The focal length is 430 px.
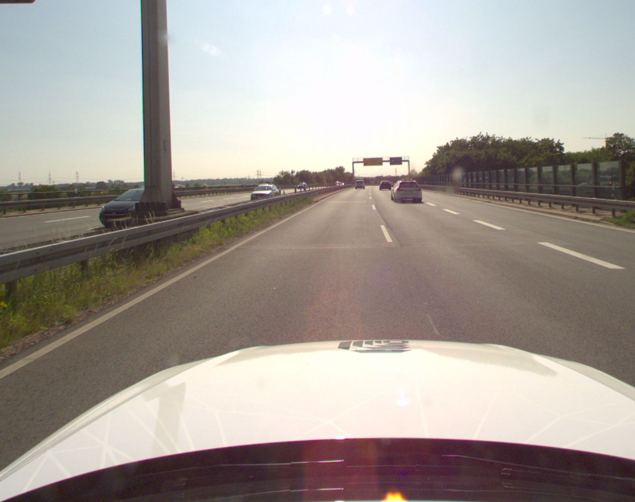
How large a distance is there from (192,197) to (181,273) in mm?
41143

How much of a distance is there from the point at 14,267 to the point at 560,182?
73.6 ft

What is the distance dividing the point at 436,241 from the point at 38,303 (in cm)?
791

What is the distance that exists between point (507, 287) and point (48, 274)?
5.96 metres

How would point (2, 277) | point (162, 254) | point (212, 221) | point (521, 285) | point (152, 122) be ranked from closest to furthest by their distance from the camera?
point (2, 277), point (521, 285), point (162, 254), point (152, 122), point (212, 221)

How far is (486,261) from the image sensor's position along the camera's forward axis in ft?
25.3

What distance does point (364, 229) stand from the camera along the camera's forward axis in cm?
1329

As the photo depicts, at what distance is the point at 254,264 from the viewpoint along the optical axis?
325 inches

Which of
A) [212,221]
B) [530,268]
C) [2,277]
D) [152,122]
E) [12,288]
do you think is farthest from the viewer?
[212,221]

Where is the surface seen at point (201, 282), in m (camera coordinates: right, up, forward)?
(-1.70, -0.43, 6.91)

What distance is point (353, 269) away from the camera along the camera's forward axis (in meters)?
7.48

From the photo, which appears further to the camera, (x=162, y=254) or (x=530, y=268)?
(x=162, y=254)

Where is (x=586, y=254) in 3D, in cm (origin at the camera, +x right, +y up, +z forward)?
(537, -11, 816)

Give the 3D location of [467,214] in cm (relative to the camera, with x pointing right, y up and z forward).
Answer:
(660, 153, 1823)

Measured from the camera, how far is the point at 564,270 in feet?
22.3

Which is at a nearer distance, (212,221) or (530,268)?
(530,268)

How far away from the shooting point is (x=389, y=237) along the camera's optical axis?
1127 cm

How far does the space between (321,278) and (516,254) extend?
4.06 m

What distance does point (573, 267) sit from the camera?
7.07 meters

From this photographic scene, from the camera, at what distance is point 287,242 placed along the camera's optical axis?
1093 centimetres

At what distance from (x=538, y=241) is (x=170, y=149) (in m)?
8.83

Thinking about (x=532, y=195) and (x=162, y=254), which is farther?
(x=532, y=195)

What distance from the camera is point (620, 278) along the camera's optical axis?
241 inches
